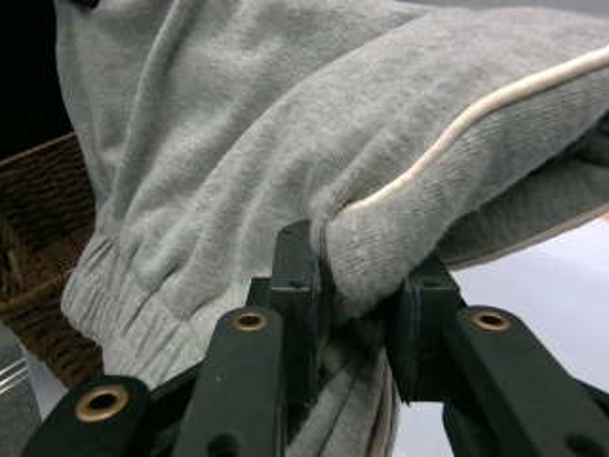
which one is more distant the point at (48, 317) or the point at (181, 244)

the point at (48, 317)

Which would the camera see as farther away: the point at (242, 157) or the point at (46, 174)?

the point at (46, 174)

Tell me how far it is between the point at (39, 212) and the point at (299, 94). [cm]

48.4 cm

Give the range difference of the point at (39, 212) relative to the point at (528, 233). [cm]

38.8 cm

